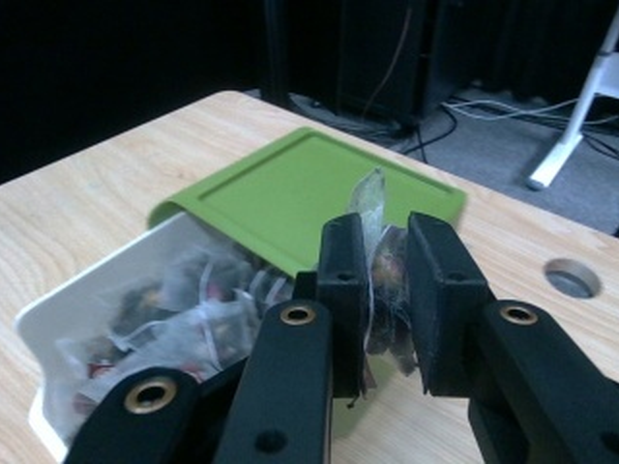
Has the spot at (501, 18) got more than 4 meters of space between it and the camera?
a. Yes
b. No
b
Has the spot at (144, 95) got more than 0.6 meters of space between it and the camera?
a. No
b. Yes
b
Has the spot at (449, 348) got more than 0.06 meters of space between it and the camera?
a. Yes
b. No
a
